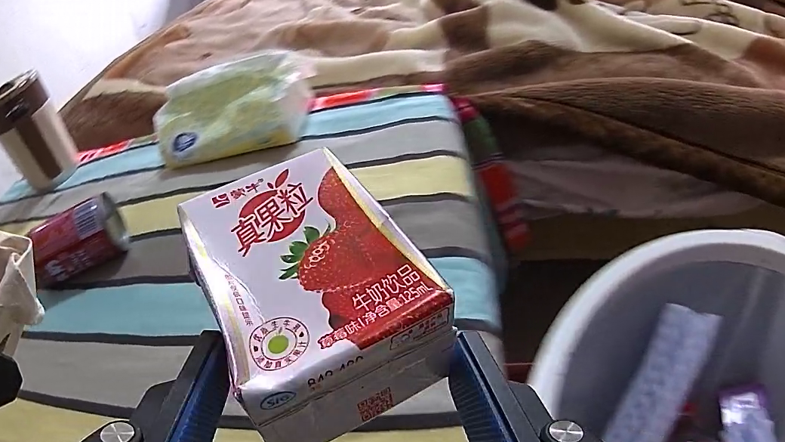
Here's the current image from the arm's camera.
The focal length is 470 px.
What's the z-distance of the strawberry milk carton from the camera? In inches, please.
The camera is separated from the strawberry milk carton by 4.0 in.
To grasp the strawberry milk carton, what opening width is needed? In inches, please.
The real-world width of the strawberry milk carton is close to 1.9 in.
